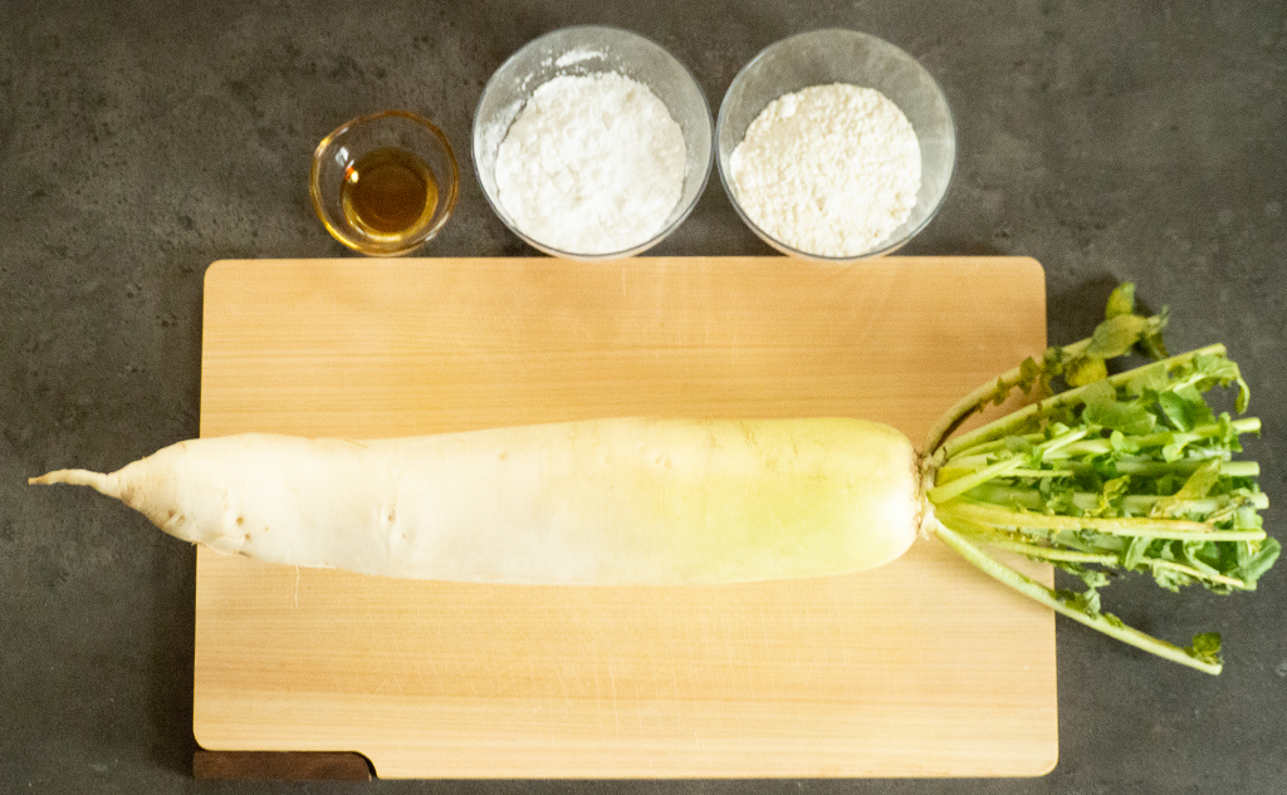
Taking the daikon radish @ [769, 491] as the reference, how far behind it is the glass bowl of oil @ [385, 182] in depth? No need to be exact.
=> roughly 66 mm
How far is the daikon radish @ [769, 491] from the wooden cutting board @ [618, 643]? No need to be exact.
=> roughly 109 mm
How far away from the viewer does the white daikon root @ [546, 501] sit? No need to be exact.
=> roughly 438 mm
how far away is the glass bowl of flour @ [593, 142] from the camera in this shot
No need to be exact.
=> roughly 464 mm
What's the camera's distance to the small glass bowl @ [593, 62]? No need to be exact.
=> roughly 490 mm
